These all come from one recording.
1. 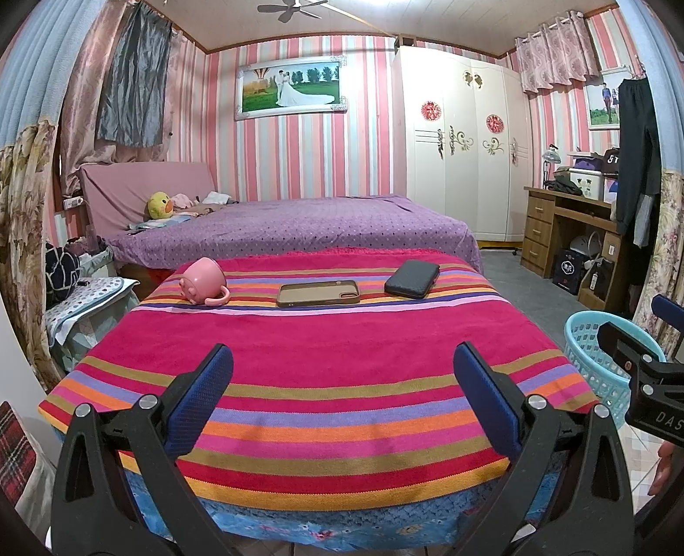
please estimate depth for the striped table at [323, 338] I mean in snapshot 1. About 367 mm from the camera.
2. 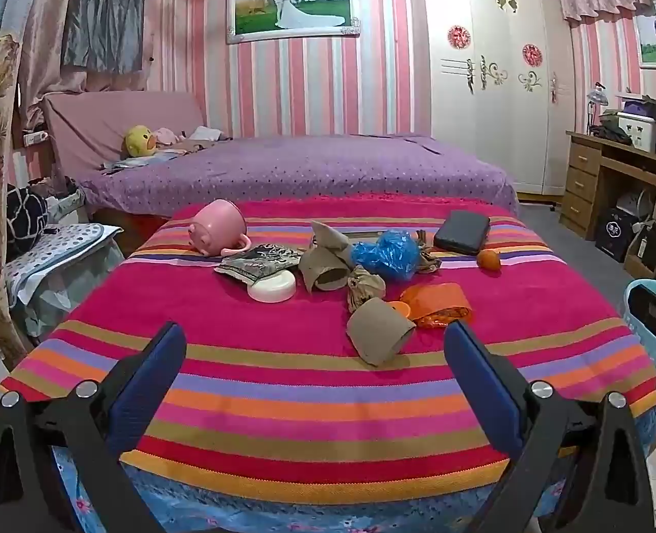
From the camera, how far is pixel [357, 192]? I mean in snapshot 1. Pixel [357, 192] sits about 3057 mm away.
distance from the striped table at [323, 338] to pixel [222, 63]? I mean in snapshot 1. It comes to 3712 mm.
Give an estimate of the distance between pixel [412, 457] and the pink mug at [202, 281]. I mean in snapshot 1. It comes to 427 mm.
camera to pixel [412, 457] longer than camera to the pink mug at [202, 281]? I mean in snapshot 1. No
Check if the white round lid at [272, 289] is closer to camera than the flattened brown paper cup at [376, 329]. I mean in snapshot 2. No
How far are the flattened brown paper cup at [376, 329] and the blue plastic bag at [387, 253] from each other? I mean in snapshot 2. Around 117 mm, point to point.
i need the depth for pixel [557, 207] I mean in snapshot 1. Estimated at 1582 mm.
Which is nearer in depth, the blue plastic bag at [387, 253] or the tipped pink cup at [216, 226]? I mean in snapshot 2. Pretty sure it's the blue plastic bag.
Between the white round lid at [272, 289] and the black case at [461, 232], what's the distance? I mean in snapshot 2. It's about 329 mm.
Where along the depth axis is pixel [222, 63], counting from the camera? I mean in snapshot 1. About 2342 mm.
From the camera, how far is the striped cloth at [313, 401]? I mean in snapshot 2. It's about 241 mm away.
